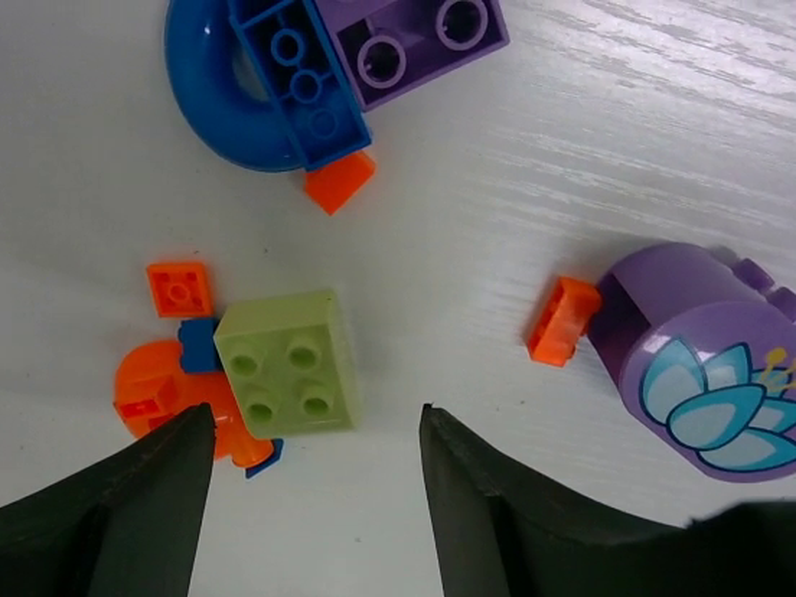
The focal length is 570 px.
<question>Would moving the gripper 6 centimeters in its pointing direction leave it still before the purple brick at x=394, y=43? Answer yes or no.</question>
<answer>No</answer>
<question>Would moving the gripper 3 centimeters in its pointing direction leave it still before the yellow-green lego at x=284, y=352? Answer yes or no.</question>
<answer>No</answer>
<question>Is the flower at x=724, y=410 sitting left or right of the fingertips?</question>
<answer>Right</answer>
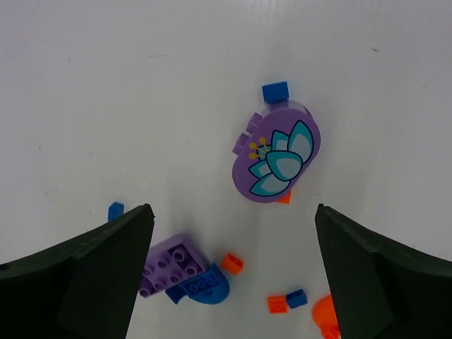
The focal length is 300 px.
<question>Would moving the gripper 3 centimeters in its pointing direction leave it still before the purple brick at x=173, y=261? Answer yes or no.</question>
<answer>No</answer>
<question>Is the purple brick at x=173, y=261 sitting left or right of the fingertips?</question>
<answer>Left</answer>
